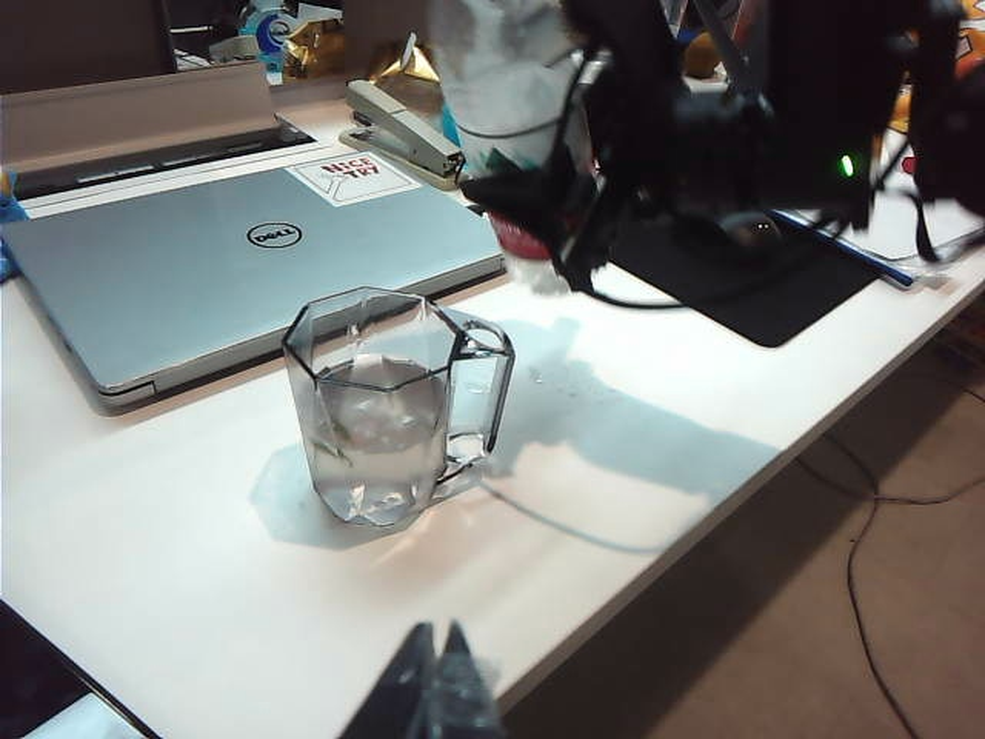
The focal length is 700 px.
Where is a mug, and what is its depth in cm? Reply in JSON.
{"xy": [388, 404], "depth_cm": 30.1}
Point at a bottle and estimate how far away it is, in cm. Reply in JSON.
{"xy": [500, 79], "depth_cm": 32.2}
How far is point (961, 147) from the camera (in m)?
0.275
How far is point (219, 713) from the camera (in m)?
0.281
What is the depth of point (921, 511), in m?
1.417
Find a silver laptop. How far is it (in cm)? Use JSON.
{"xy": [233, 254], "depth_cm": 51.0}
